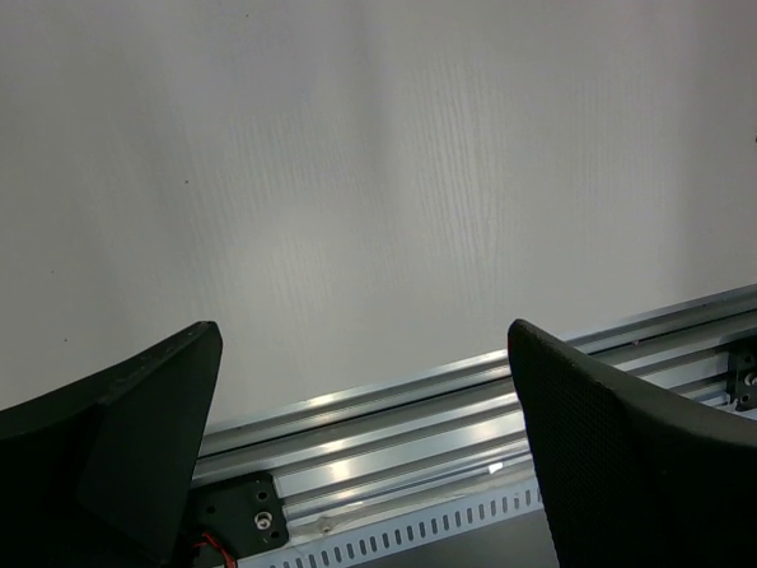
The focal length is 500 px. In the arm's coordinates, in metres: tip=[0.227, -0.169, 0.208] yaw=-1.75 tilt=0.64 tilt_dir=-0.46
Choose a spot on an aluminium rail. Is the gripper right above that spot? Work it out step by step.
Aluminium rail: at (451, 403)
Going straight down, the gripper lands at: (303, 225)
Gap right in the image ~ 0.114 m
Gap up in the image ~ -0.152 m
Image right, in the arm's axes = (cos(yaw), sin(yaw)) = (cos(-1.75), sin(-1.75)) = (-0.178, -0.984)
Image up, in the arm's axes = (-sin(yaw), cos(yaw)) = (0.984, -0.178)
Move = gap right * image right + gap up * image up = 0.114 * (-0.178, -0.984) + (-0.152) * (0.984, -0.178) = (-0.170, -0.085) m
New position = tip + move = (0.227, -0.169) + (-0.170, -0.085) = (0.057, -0.254) m
Length of the move = sqrt((-0.170)**2 + (-0.085)**2) = 0.190 m
Lined up (within 0.02 m)? 0.190 >= 0.02, so no
